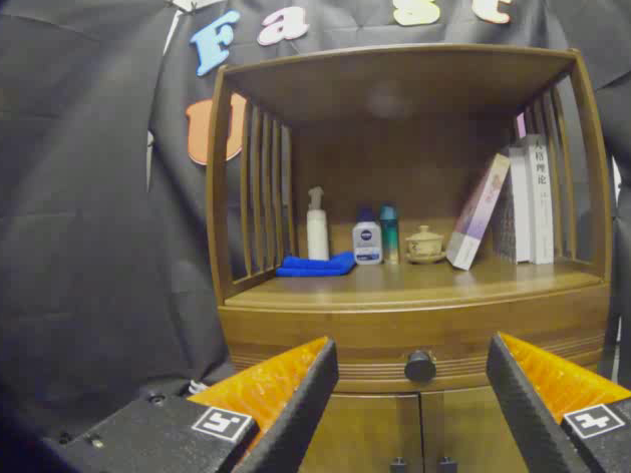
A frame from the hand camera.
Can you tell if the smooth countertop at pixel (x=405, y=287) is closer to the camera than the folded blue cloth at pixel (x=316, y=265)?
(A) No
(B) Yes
B
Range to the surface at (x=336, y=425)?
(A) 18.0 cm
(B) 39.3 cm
B
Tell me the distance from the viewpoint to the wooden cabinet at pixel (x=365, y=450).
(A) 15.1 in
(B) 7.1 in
A
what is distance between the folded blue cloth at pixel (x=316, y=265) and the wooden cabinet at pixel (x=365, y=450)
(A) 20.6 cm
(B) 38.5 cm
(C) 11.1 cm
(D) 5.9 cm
B
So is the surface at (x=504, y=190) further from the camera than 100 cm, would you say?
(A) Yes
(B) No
B
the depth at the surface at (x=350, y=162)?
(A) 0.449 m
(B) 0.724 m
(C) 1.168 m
B
